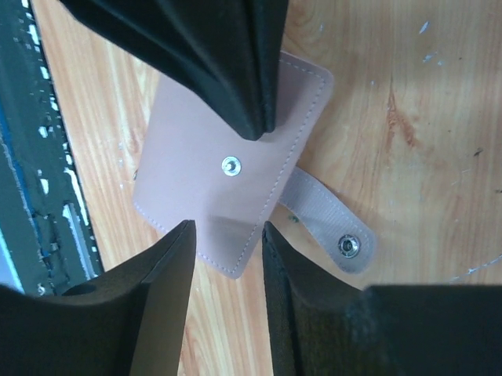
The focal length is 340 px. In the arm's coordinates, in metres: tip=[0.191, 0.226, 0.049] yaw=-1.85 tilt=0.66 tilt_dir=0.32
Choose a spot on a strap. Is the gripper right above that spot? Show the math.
Strap: at (340, 233)
Where the gripper would land: (235, 221)
Gap right in the picture ≈ 0.046 m
Gap up in the picture ≈ -0.005 m
Picture right, in the arm's axes = (cos(yaw), sin(yaw)) = (cos(-1.85), sin(-1.85)) = (-0.276, -0.961)
Picture up, in the arm's axes = (-sin(yaw), cos(yaw)) = (0.961, -0.276)
Move = gap right × picture right + gap up × picture up = 0.046 × (-0.276, -0.961) + (-0.005) × (0.961, -0.276) = (-0.018, -0.043) m
New position = tip + move = (0.191, 0.226) + (-0.018, -0.043) = (0.173, 0.183) m
Distance to move = √((-0.018)² + (-0.043)²) = 0.047 m
Lined up (within 0.02 m)? 0.047 ≥ 0.02, so no
